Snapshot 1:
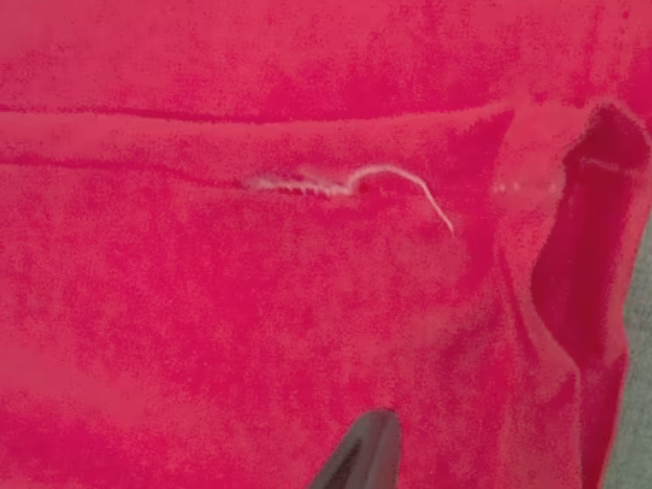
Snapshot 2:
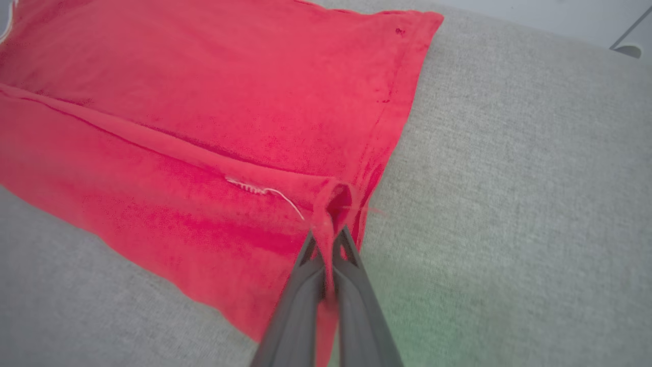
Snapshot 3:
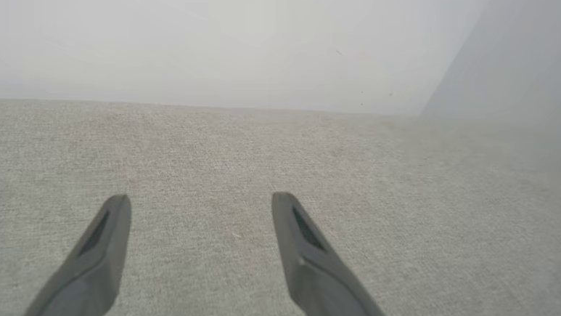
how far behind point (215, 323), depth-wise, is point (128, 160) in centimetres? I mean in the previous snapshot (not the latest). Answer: Point (128, 160) sits 2.9 cm further back.
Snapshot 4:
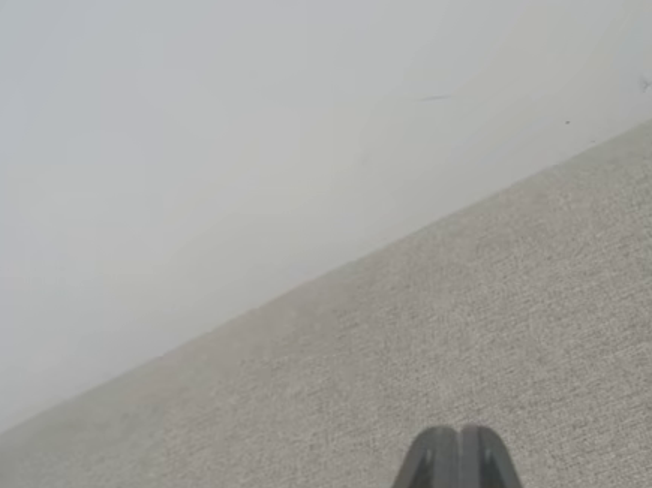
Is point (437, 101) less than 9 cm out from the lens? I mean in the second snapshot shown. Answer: no
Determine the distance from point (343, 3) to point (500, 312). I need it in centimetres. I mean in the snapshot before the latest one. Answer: 43.3 cm
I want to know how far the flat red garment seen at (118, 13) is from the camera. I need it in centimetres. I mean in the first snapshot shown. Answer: Looks like 15.8 cm.
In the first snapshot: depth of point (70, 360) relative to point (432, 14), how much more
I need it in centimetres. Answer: I'd say 2.4 cm.
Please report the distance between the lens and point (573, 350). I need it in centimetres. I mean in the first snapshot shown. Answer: Estimated at 11.1 cm.
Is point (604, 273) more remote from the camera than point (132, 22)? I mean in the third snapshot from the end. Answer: no
